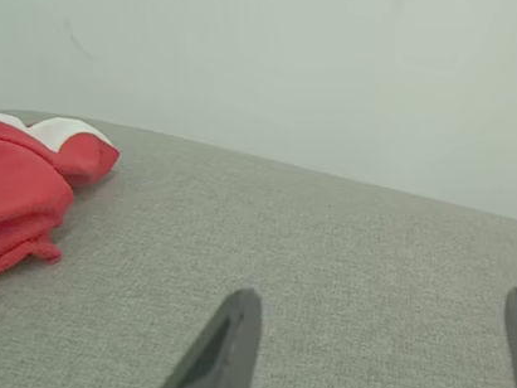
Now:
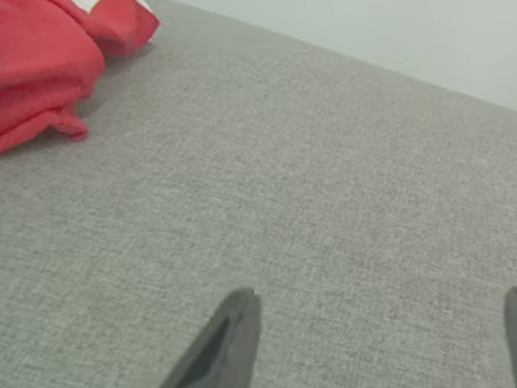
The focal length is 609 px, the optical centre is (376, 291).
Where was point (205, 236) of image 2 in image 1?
[166, 336]
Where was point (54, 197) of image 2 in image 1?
[35, 313]
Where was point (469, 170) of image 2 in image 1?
[394, 260]
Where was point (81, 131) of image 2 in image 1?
[55, 255]
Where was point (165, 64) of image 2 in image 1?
[125, 189]
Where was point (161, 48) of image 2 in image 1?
[122, 174]
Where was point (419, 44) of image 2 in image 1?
[354, 147]
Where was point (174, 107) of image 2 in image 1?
[134, 227]
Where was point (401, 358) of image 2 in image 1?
out of view
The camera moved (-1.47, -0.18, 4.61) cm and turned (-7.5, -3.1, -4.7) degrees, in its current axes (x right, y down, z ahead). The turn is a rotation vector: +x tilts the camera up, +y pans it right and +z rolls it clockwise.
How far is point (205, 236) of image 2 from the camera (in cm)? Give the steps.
Match in image 1: (166, 336)
Lens distortion: small
With the camera's turn undone = (166, 336) rotated by (7.5, 3.1, 4.7) degrees = (202, 240)
Parallax in y = 240 − 236 = 4 px, too small to triangulate
Estimated depth ≈ 22.7 cm
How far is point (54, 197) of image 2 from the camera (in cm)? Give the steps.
Match in image 1: (35, 313)
Lens distortion: too large to triangulate
Estimated depth ≈ 22.3 cm
